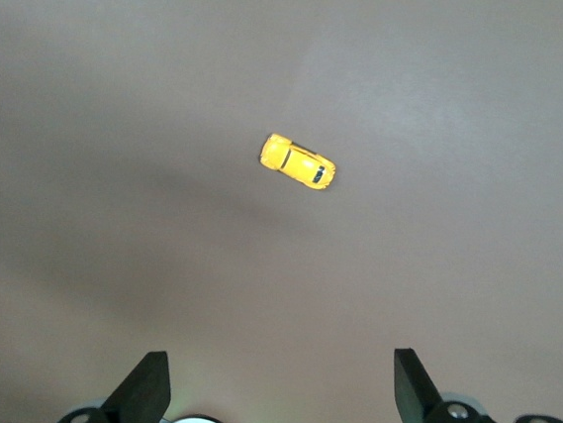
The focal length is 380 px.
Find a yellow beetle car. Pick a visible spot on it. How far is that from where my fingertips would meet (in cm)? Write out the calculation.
Where the fingertips would meet: pixel (283, 355), depth ≈ 16.4 cm
Yellow beetle car: pixel (282, 155), depth ≈ 51.4 cm
Ahead = object depth − fingertip depth = 51.4 − 16.4 = 35.0 cm
Right of the fingertips ≈ -2.4 cm
Down from the fingertips ≈ -14.1 cm
Total distance = √(ahead² + right² + down²) = √(35.0² + (-2.4)² + (-14.1)²) = 37.8 cm
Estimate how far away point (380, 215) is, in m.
0.56
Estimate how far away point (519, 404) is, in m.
0.62
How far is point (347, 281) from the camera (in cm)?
59.1
